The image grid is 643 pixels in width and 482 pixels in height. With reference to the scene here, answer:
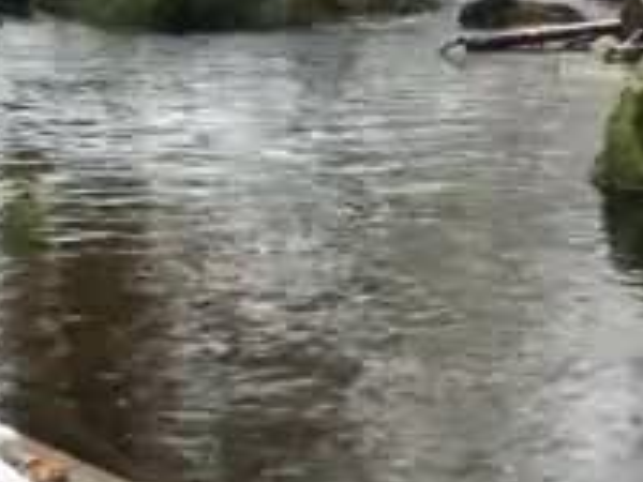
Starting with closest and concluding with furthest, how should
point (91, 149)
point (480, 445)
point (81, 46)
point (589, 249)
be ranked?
point (480, 445), point (589, 249), point (91, 149), point (81, 46)

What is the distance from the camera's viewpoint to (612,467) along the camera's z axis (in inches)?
200

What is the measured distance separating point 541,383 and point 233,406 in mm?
976

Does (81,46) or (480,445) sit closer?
(480,445)

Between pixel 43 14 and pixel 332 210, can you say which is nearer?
pixel 332 210

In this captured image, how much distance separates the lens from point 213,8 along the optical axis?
556 inches

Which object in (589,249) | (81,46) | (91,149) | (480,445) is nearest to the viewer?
(480,445)

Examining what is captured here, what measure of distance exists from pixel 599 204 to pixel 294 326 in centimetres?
230

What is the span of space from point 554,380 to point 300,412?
2.80ft

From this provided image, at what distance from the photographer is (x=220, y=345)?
20.0 ft

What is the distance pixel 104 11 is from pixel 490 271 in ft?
25.7

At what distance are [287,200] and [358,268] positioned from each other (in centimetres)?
120

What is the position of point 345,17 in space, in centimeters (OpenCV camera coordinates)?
(19, -174, 1431)

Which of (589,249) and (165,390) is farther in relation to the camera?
(589,249)

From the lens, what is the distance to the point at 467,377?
19.1 ft

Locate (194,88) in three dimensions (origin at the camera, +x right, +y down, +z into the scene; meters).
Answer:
(-0.78, -0.93, 11.24)

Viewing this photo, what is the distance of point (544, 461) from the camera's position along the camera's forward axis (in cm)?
513

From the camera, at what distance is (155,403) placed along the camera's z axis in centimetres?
550

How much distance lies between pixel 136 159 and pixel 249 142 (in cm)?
71

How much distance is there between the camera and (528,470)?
5.06 meters

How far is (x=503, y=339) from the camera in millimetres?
6220

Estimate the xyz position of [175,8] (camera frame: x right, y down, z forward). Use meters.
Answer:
(-1.12, -1.79, 14.06)

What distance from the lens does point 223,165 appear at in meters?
8.95
